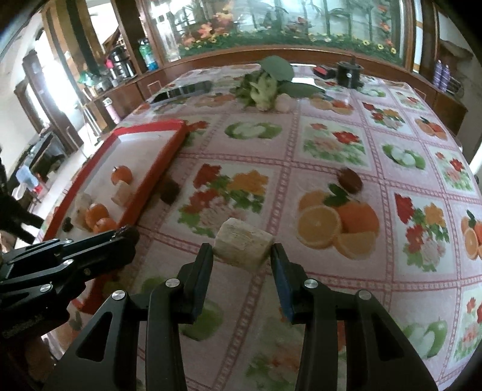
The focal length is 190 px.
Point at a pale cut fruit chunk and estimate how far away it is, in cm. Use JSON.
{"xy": [243, 247], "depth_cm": 10.6}
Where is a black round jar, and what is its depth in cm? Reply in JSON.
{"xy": [348, 74], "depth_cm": 30.0}
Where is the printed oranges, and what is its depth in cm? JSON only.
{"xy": [357, 220], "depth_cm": 15.4}
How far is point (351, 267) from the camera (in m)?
0.13
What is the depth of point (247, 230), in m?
0.11
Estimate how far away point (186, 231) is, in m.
0.18
